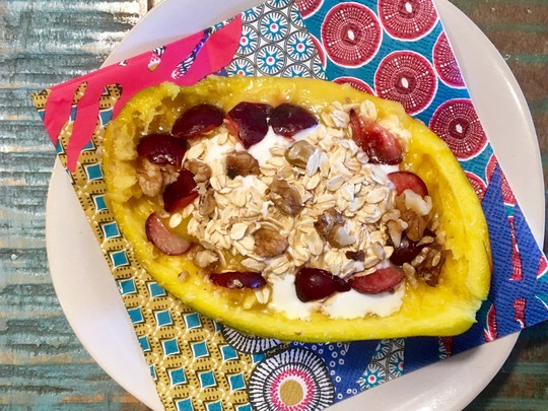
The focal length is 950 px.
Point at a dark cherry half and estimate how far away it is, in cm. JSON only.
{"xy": [375, 140], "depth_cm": 41.9}
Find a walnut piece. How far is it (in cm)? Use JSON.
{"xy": [334, 228], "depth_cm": 40.7}
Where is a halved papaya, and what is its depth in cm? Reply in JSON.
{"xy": [243, 301], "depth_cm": 42.3}
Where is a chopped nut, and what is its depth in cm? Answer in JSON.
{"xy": [149, 178], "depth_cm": 41.7}
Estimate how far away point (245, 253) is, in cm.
41.3
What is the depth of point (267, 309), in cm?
42.4
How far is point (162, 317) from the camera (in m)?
0.443
